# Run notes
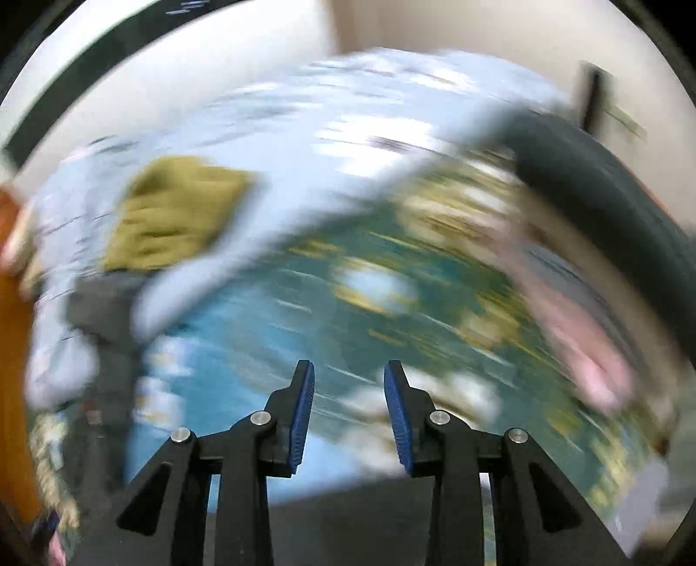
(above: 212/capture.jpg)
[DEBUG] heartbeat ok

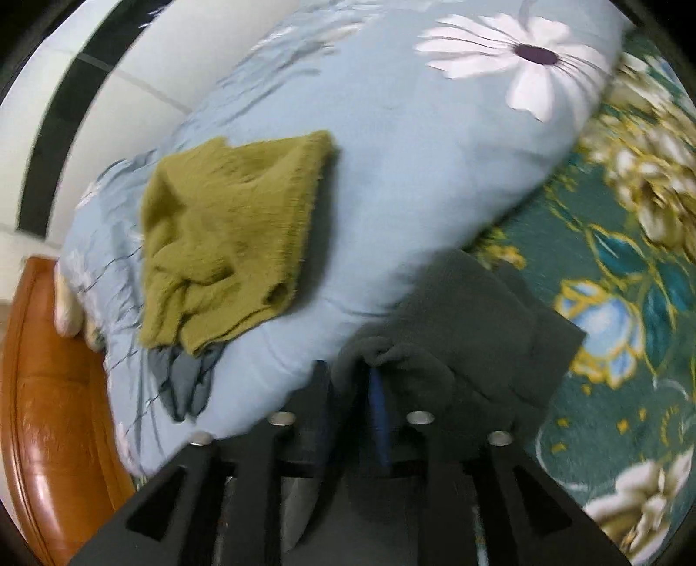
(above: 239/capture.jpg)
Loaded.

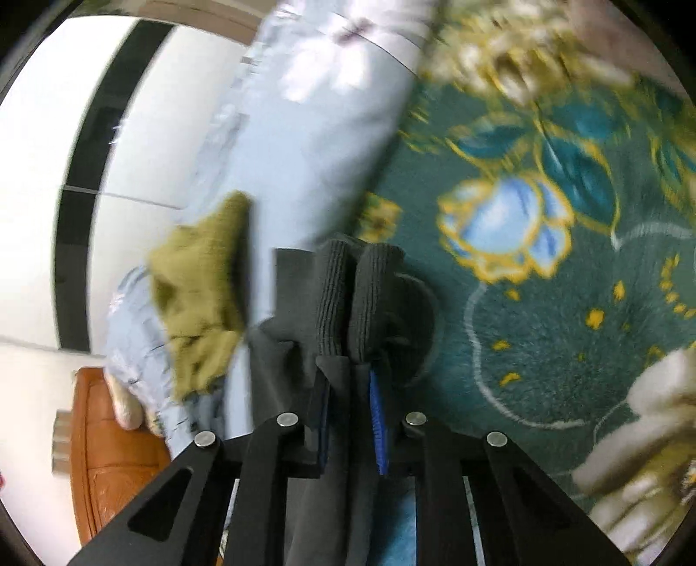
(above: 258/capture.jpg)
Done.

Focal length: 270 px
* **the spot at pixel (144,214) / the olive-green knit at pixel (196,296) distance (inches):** 53
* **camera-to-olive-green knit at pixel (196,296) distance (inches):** 9
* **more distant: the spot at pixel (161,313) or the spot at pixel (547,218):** spot at pixel (161,313)
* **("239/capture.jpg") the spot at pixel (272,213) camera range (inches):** 6
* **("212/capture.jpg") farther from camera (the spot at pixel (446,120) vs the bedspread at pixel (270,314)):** spot at pixel (446,120)
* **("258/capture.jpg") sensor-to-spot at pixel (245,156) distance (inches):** 14
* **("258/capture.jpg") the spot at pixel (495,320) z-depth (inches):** 5
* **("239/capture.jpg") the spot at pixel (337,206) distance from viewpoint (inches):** 8
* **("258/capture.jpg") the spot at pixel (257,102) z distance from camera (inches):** 13
